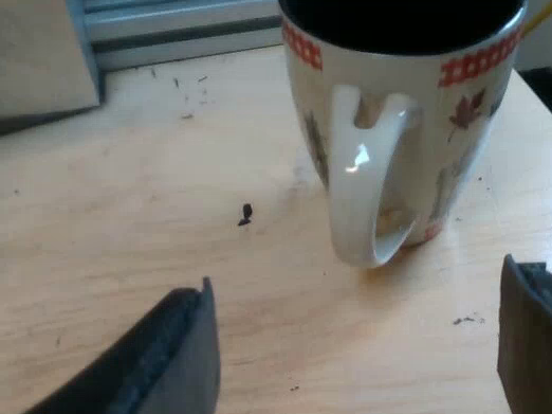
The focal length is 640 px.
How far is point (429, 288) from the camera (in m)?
0.25
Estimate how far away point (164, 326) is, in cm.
9.3
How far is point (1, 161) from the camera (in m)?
0.31
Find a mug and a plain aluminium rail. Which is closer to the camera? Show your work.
Mug: pixel (402, 87), depth ≈ 19.2 cm
Plain aluminium rail: pixel (180, 18), depth ≈ 35.2 cm
Depths: 19.2 < 35.2
Closer to the camera: mug
